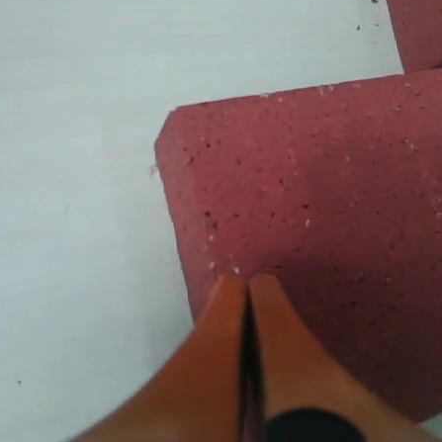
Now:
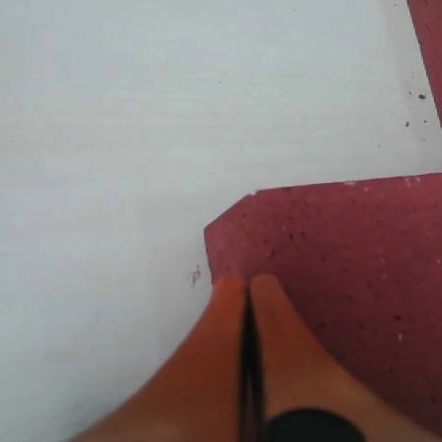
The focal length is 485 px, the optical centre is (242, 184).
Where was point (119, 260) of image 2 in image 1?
[83, 157]
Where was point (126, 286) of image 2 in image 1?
[91, 178]
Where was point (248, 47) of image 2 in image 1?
out of view
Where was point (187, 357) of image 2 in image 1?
on the gripper
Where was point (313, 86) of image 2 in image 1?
out of view
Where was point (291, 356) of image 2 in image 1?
on the gripper
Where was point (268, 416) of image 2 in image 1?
on the gripper
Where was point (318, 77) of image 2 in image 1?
out of view
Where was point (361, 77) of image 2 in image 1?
out of view
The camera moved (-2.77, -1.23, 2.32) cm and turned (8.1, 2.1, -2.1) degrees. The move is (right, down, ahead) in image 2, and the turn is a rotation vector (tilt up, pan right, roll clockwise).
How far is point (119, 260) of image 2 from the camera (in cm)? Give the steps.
Same point in image 1: (83, 157)
Lens distortion: small
Without the rotation = (83, 157) rotated by (-8.1, -2.1, 2.1) degrees = (63, 220)
Shift in x = 63 - 119 = -56 px
Pixels from centre = 63 - 242 = -179 px
Depth = (focal length * move right - pixels from centre * move ahead) / shift = (485 * (-2.77) - (-179) * 2.32) / (-56) = (-1343.45 - (-415.28)) / (-56) = -928.17 / (-56) = 16.6 cm
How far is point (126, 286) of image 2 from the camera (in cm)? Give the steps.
Same point in image 1: (91, 178)
Lens distortion: small
Without the rotation = (91, 178) rotated by (-8.1, -2.1, 2.1) degrees = (69, 241)
Shift in x = 69 - 126 = -57 px
Pixels from centre = 69 - 242 = -173 px
Depth = (focal length * move right - pixels from centre * move ahead) / shift = (485 * (-2.77) - (-173) * 2.32) / (-57) = (-1343.45 - (-401.36)) / (-57) = -942.09 / (-57) = 16.5 cm
